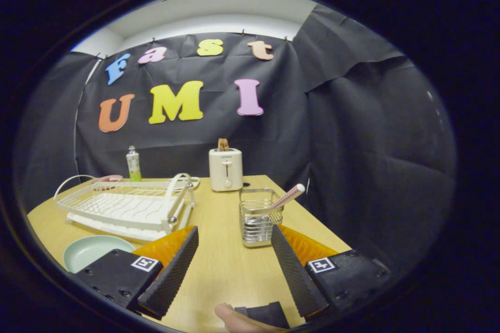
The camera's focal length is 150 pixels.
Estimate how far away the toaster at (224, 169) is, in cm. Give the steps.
True size ≈ 12.1 cm
Opposite edges: (209, 170), (242, 169)
Size in the image = √((242 − 209)² + (170 − 169)²) = 33 px
Depth = focal length × true size ÷ size in the image = 150 × 12.1 ÷ 33 = 55.0 cm
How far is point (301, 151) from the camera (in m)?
0.916
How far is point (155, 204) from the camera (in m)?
0.392
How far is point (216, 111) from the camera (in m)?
0.828
